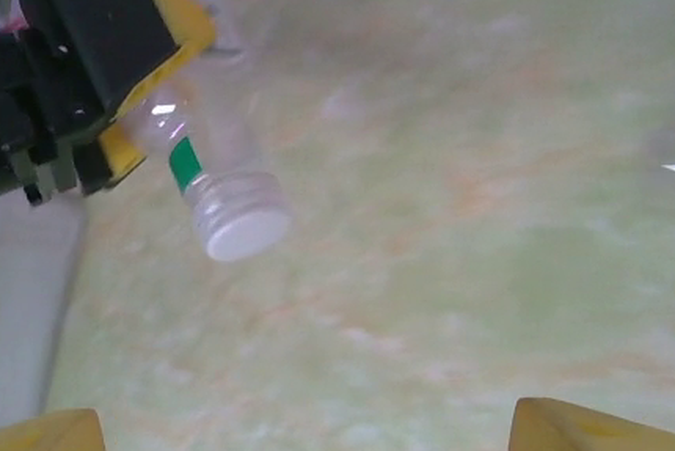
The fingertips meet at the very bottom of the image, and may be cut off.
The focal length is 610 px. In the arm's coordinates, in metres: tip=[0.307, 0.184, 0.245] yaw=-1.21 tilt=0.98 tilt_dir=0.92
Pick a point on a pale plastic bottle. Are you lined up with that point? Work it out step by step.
Pale plastic bottle: pixel (190, 126)
Spot straight below the gripper: (638, 413)
Offset right in the image ≈ -0.127 m
Offset up in the image ≈ 0.124 m
Image right, in the arm's axes = (cos(yaw), sin(yaw)) = (cos(-1.21), sin(-1.21)) = (0.353, -0.936)
Image up, in the arm's axes = (-sin(yaw), cos(yaw)) = (0.936, 0.353)
Move = offset right × image right + offset up × image up = -0.127 × (0.353, -0.936) + 0.124 × (0.936, 0.353) = (0.071, 0.163) m
Target = tip + move = (0.307, 0.184) + (0.071, 0.163) = (0.378, 0.347) m
Length of the move = √(0.071² + 0.163²) = 0.178 m
Lined up (within 0.02 m)? 0.178 ≥ 0.02, so no
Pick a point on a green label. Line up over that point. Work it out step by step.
Green label: pixel (184, 161)
Spot straight below the gripper: (638, 413)
Offset right in the image ≈ -0.128 m
Offset up in the image ≈ 0.107 m
Image right, in the arm's axes = (cos(yaw), sin(yaw)) = (cos(-1.21), sin(-1.21)) = (0.353, -0.936)
Image up, in the arm's axes = (-sin(yaw), cos(yaw)) = (0.936, 0.353)
Move = offset right × image right + offset up × image up = -0.128 × (0.353, -0.936) + 0.107 × (0.936, 0.353) = (0.055, 0.158) m
Target = tip + move = (0.307, 0.184) + (0.055, 0.158) = (0.362, 0.342) m
Length of the move = √(0.055² + 0.158²) = 0.167 m
Lined up already (within 0.02 m)? 0.167 ≥ 0.02, so no
